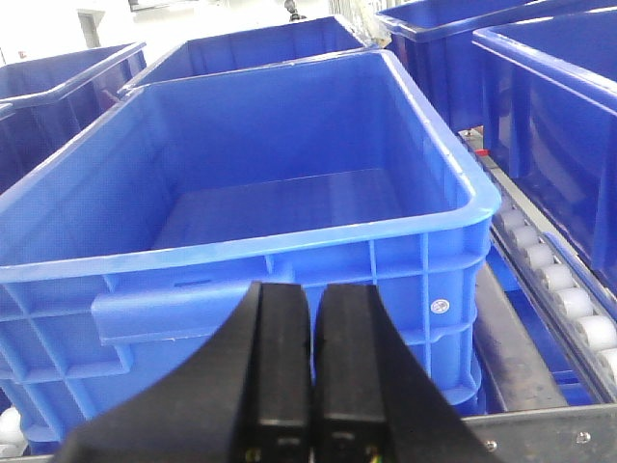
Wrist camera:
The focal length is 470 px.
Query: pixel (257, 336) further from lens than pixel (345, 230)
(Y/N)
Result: N.
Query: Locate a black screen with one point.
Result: I can't spot any black screen.
